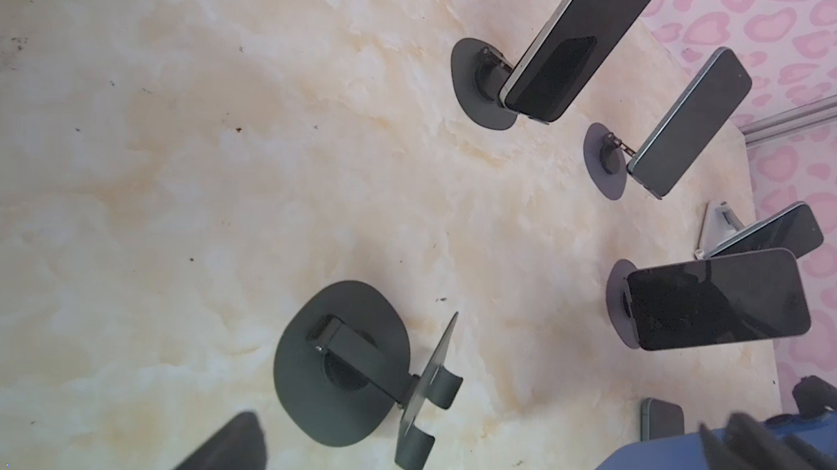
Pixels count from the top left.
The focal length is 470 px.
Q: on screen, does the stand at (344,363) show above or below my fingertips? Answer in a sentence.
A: The stand at (344,363) appears above the fingertips in the picture.
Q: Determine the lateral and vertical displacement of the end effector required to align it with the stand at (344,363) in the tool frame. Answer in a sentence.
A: It's 81 millimeters left and 125 millimeters down in the gripper's frame.
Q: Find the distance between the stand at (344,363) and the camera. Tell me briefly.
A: The stand at (344,363) is at a depth of 270 millimeters.
